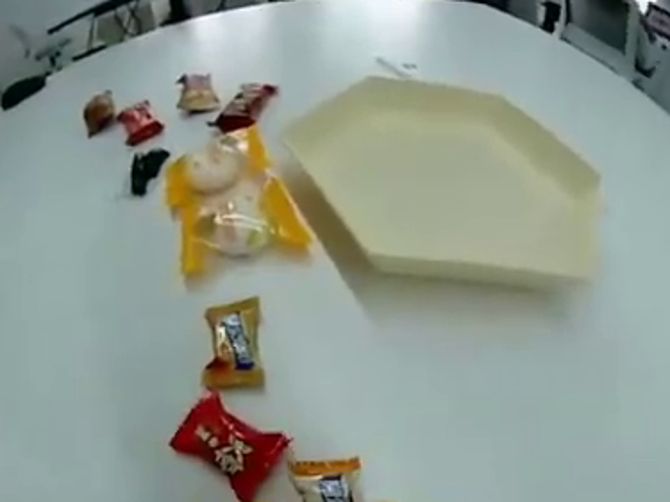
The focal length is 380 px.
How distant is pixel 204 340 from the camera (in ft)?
0.55

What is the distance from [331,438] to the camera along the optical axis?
139 millimetres

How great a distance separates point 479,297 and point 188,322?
14.8 cm

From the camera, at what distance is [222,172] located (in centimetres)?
23.2

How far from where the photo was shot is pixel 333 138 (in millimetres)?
261

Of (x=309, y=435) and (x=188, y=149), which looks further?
(x=188, y=149)

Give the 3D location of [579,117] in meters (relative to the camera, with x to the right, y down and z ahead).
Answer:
(0.287, -0.178, 0.367)

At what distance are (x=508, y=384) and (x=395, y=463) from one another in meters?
0.07

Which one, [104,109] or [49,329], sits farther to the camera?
[104,109]

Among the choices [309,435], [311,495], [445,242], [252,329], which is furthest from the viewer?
[445,242]

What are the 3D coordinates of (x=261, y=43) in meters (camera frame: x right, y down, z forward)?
(-0.094, -0.288, 0.455)

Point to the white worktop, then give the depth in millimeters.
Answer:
[606,426], 139 millimeters

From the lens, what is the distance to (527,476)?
126mm

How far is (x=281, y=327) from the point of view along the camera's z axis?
17.3cm

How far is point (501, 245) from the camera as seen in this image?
0.20m

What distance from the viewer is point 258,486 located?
11.9cm

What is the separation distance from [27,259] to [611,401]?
377 millimetres

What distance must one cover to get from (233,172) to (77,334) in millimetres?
136
